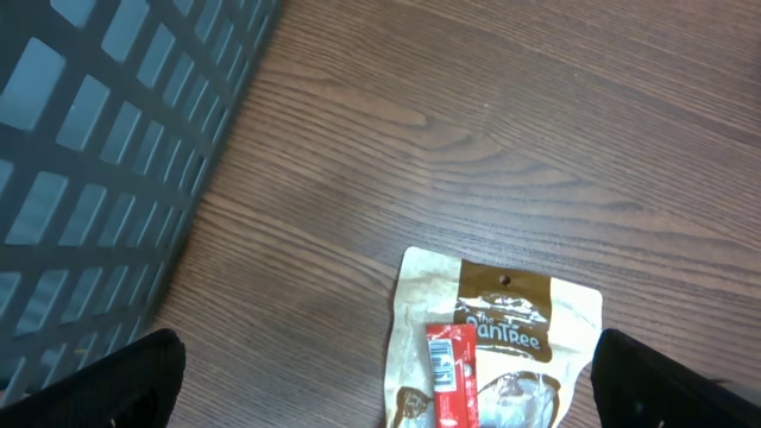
Compared with the fingertips, the red stick pack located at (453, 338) sits off to the side by 49 millimetres to the right.
Relative to the jaws, the side-to-side position of the snack bag located at (535, 314) is 111 millimetres to the right.
